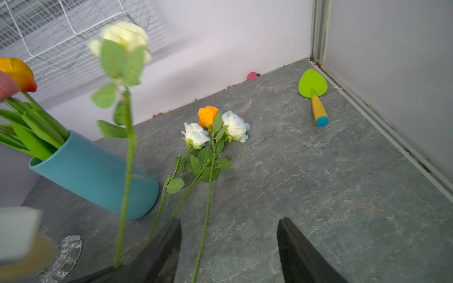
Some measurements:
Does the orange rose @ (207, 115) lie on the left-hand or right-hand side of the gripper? left
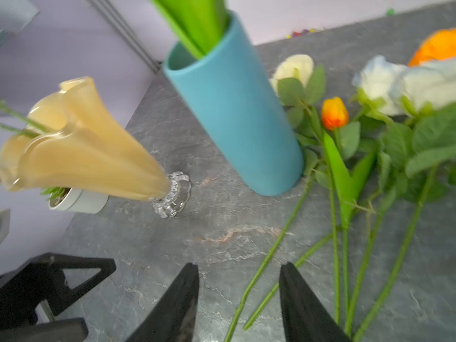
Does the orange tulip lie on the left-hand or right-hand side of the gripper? right
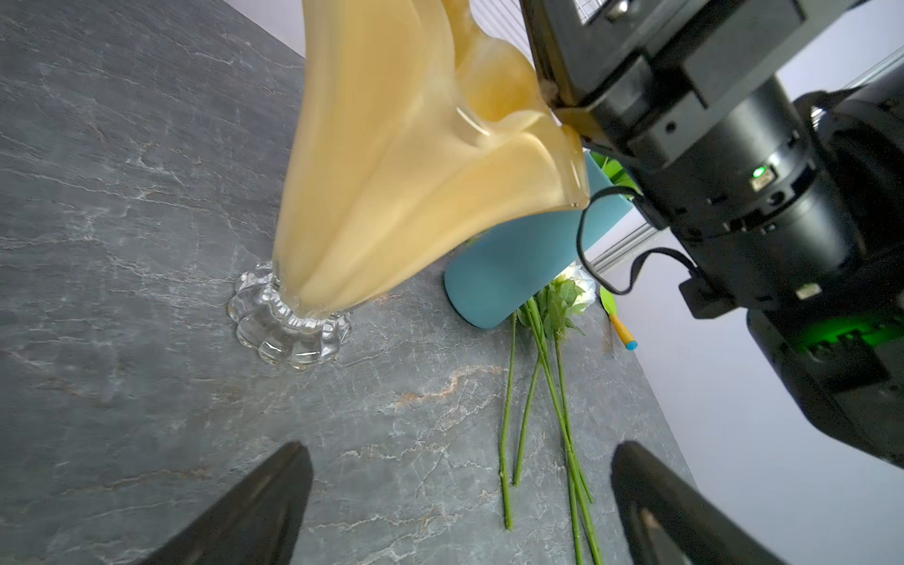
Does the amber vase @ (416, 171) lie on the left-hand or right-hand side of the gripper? left
